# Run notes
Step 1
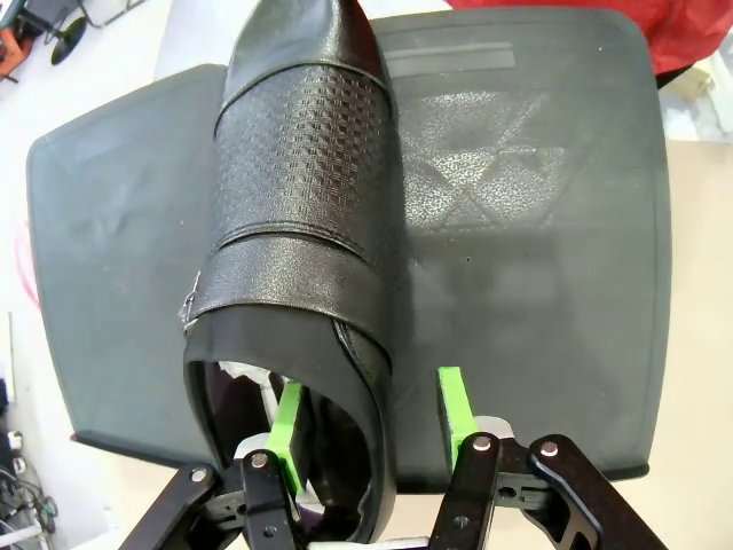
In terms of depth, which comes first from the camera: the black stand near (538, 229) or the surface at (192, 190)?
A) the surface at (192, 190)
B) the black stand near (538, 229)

B

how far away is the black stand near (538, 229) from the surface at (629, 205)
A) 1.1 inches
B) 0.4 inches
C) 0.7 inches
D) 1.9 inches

D

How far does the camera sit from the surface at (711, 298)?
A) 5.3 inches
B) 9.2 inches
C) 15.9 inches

B

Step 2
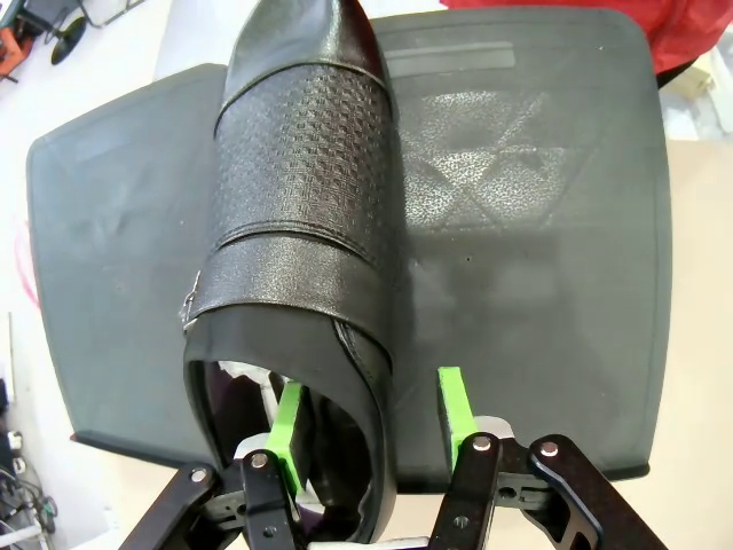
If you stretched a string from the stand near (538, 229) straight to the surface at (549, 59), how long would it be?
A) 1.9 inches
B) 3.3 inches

B

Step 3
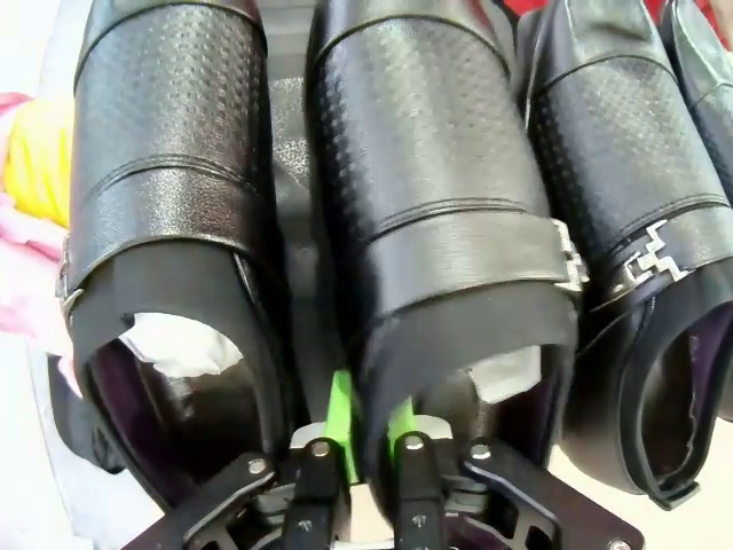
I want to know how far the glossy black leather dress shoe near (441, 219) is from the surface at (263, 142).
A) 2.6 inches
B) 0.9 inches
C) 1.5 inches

A

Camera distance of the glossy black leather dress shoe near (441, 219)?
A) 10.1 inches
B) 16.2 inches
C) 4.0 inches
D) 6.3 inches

C

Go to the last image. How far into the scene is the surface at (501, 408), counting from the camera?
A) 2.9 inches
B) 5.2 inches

B

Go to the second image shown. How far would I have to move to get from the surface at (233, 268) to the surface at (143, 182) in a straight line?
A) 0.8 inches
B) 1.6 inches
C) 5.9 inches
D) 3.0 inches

C

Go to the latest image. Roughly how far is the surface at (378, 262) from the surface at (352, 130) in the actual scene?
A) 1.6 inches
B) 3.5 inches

A

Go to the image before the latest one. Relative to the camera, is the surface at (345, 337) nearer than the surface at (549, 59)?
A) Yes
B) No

A

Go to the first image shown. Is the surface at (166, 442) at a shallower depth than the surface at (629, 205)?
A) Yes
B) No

B

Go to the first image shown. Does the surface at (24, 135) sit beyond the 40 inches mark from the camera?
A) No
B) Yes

B

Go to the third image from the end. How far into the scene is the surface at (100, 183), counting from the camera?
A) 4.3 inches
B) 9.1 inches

B

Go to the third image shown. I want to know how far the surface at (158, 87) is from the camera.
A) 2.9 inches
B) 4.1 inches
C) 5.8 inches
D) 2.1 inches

B

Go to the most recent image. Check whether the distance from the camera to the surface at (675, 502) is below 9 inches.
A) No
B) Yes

B

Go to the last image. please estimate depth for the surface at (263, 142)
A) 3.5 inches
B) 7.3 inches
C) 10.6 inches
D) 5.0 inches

D

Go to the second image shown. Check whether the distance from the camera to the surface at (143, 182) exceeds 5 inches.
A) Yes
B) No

A

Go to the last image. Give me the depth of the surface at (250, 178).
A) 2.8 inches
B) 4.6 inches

B

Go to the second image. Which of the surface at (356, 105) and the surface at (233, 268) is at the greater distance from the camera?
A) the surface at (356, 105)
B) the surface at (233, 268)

A

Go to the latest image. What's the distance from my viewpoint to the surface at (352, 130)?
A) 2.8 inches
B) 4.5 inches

B

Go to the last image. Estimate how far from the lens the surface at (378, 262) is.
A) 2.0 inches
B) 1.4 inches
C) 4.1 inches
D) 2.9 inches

C

